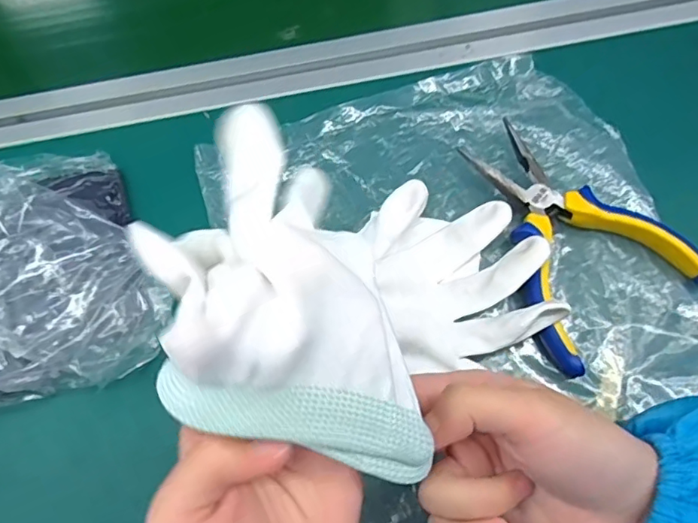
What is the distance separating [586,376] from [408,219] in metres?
0.13

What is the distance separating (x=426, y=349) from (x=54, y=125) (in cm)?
31.5

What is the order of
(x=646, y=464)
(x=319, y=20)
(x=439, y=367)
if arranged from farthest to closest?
(x=319, y=20) → (x=439, y=367) → (x=646, y=464)

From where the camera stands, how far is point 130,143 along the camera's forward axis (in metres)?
0.37

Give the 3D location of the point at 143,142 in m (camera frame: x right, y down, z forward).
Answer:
(-0.141, -0.081, 0.369)

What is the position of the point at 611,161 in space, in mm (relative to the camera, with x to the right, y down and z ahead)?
(164, -62, 350)

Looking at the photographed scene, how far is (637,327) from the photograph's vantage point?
314 mm

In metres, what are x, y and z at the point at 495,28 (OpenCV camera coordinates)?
(0.111, -0.176, 0.424)

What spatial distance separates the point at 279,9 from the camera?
43.71 inches

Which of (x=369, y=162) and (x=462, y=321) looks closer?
(x=462, y=321)

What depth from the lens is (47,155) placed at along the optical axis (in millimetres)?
350

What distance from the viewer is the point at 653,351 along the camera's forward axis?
0.31 meters

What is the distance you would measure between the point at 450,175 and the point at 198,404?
240 millimetres

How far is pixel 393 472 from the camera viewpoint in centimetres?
19.2

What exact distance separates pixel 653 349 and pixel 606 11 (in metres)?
0.25

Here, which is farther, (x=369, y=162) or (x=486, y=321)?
(x=369, y=162)

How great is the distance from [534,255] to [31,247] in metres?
0.29

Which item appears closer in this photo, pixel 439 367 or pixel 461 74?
pixel 439 367

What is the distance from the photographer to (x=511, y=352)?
1.026 ft

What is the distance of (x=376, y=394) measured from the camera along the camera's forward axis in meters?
0.18

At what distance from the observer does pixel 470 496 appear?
0.713 feet

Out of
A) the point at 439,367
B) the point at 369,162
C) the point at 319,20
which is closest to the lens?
the point at 439,367

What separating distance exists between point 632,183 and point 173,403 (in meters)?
0.31
